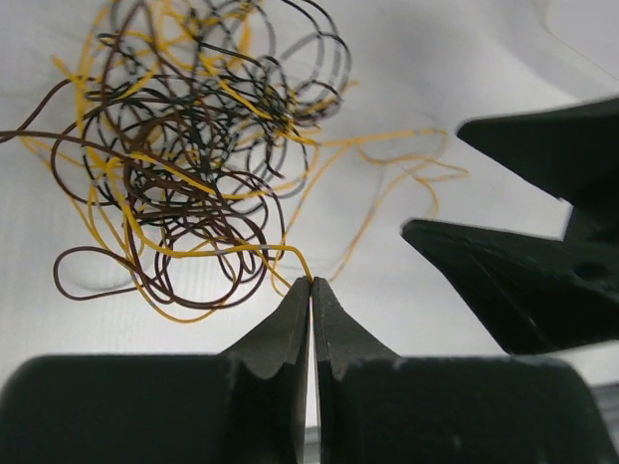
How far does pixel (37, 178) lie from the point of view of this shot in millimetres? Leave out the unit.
183

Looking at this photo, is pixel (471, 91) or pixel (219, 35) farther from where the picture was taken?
pixel (471, 91)

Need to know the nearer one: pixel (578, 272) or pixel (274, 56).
pixel (578, 272)

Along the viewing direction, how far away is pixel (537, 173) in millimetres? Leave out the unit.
220

